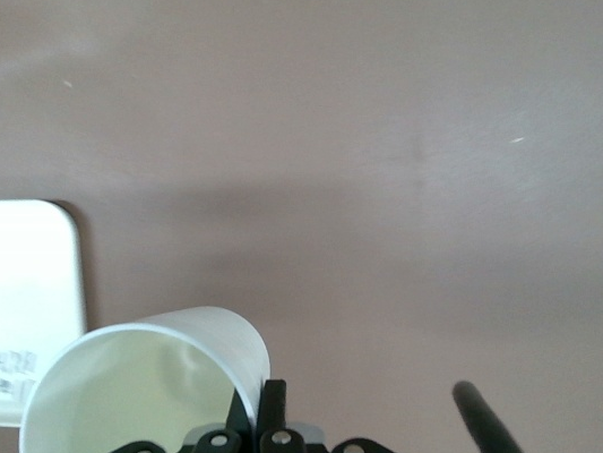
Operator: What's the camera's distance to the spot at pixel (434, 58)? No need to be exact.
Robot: 35 centimetres, roughly.
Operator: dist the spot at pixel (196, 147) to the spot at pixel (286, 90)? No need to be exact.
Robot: It comes to 9 centimetres.
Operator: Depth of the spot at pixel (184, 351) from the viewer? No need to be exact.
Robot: The spot at pixel (184, 351) sits about 21 centimetres away.
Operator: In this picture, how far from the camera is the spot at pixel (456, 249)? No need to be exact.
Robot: Roughly 36 centimetres from the viewpoint.
